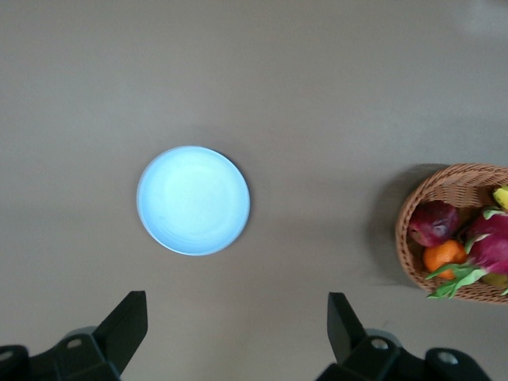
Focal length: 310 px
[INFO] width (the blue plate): 20 cm.
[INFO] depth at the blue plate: 57 cm.
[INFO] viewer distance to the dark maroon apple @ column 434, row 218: 52 cm.
